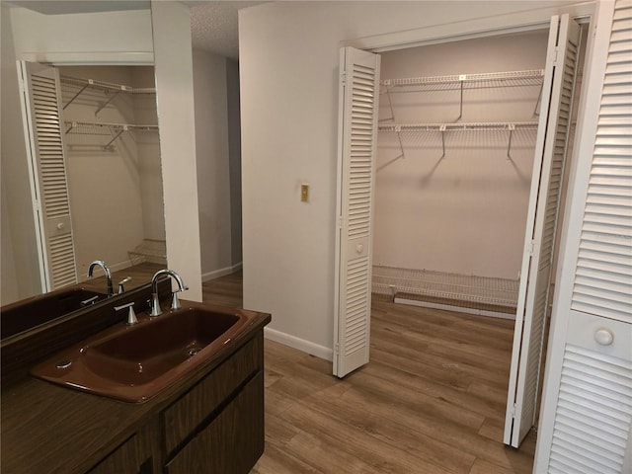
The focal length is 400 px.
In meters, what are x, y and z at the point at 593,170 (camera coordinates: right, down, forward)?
(1.04, -0.25, 1.49)

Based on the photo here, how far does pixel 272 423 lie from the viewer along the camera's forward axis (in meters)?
2.39

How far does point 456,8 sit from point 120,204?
206cm

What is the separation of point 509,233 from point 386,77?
2107 mm

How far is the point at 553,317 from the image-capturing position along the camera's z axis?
1693mm

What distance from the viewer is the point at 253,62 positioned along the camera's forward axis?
3.15 m

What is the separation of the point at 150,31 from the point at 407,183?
10.3ft

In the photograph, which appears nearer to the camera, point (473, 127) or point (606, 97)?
point (606, 97)

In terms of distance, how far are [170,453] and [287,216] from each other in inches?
80.5

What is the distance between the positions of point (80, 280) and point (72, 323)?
0.58 ft

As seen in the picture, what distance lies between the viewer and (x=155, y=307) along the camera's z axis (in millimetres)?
1833

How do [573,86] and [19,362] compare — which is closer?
[19,362]

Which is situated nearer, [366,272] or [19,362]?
[19,362]

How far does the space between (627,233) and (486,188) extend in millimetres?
2751

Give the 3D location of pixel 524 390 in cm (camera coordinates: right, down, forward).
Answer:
(109, 80, 209)

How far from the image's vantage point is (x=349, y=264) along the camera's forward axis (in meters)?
2.71

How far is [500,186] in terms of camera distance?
4.02 metres

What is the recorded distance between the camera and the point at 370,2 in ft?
8.33

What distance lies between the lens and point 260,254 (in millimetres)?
3383

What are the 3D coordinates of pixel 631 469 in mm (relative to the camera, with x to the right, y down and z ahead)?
(1187, 875, 1503)

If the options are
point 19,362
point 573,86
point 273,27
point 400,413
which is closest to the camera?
point 19,362

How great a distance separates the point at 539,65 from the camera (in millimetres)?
3729

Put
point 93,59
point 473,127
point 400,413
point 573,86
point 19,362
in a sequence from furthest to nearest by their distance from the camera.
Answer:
point 473,127 > point 400,413 > point 573,86 > point 93,59 > point 19,362
